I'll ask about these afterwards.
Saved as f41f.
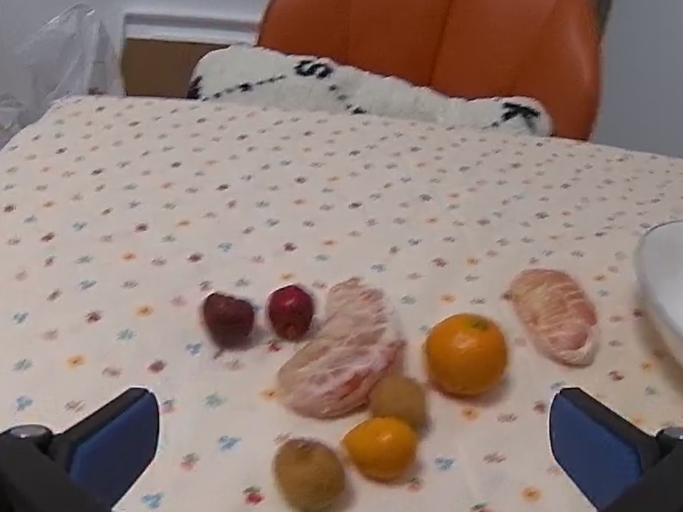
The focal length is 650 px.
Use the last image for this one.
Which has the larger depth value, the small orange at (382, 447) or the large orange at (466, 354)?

large orange

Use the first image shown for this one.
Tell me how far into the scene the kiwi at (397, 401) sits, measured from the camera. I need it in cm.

25.5

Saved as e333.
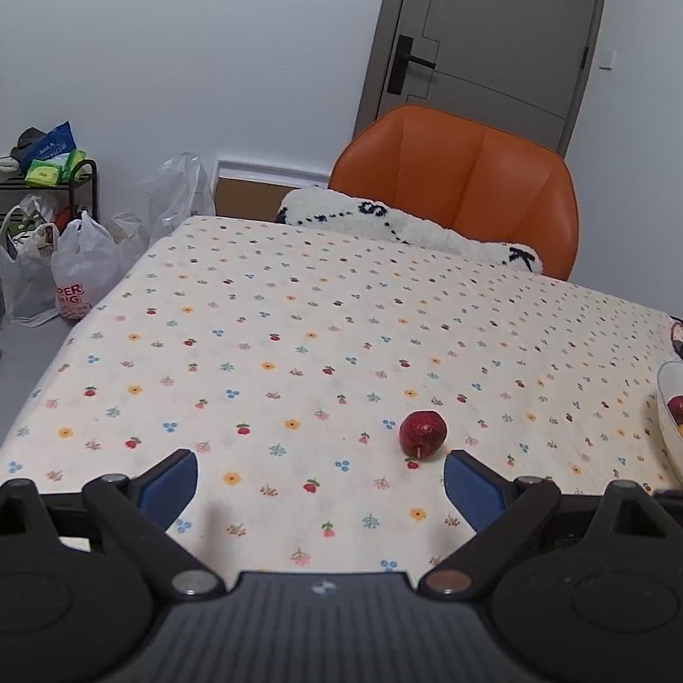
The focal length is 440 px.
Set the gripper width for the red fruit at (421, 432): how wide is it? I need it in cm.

2.7

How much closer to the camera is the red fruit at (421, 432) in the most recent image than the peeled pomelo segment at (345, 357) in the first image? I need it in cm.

6.3

